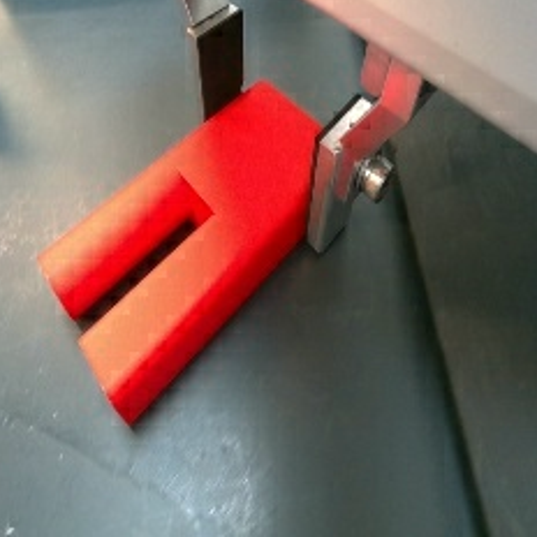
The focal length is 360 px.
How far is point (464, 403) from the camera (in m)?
0.100
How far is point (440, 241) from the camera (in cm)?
11.9
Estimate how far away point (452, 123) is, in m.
0.129
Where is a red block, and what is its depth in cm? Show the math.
Position in the image: (244, 177)
Opposite edges: (128, 186), (247, 295)
Size in pixels = √((247 − 128)² + (295 − 186)²) = 161 px
Real size ≈ 5.7 cm
Distance = focal length × real size / size in pixels = 360 × 5.7 / 161 = 12.7 cm
